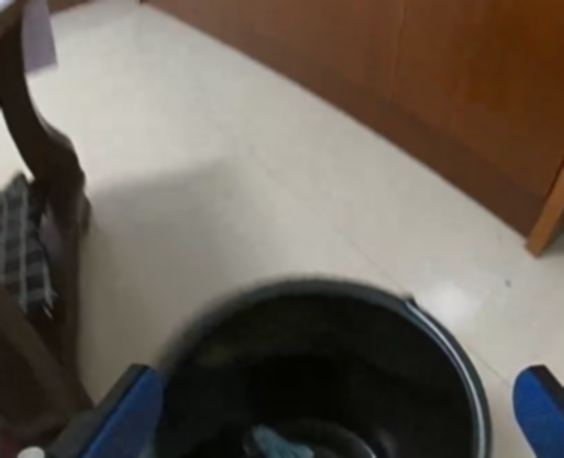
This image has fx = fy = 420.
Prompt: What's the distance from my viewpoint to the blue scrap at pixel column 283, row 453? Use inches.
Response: About 16.8 in from the camera.

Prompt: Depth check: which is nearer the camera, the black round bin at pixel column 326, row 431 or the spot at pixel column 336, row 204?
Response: The black round bin at pixel column 326, row 431 is nearer the lens.

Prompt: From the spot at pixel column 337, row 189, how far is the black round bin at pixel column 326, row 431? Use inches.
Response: approx 18.3 in

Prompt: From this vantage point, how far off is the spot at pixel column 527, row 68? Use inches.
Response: Depth: 20.9 in.

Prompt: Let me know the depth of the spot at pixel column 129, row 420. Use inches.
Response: Close to 3.4 in.

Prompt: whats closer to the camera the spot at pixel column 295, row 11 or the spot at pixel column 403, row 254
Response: The closer one is the spot at pixel column 403, row 254.

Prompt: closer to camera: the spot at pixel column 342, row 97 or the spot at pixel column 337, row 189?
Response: Going with the spot at pixel column 337, row 189.

